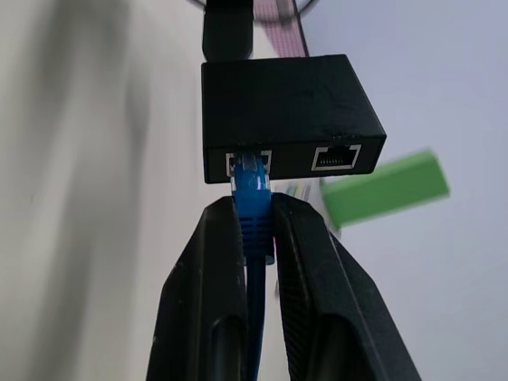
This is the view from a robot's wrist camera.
**Question:** In the real world, how wide is the small black box at (303,111)?
**Answer:** 0.058 metres

